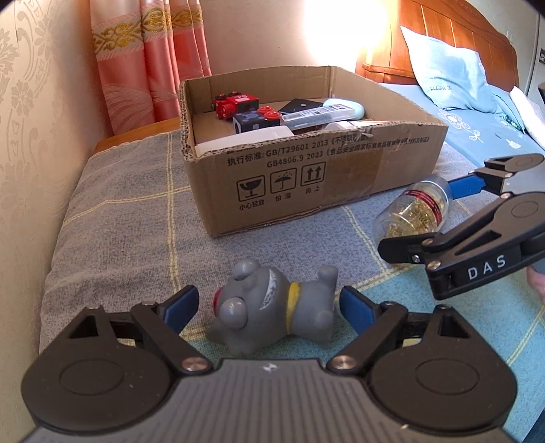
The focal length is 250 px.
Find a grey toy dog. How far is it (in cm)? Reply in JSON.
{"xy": [260, 306], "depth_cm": 11.8}
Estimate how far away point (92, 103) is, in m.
0.34
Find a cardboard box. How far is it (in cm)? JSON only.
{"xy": [262, 183], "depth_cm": 17.6}
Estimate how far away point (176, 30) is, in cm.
44.6
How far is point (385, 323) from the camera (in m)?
0.08
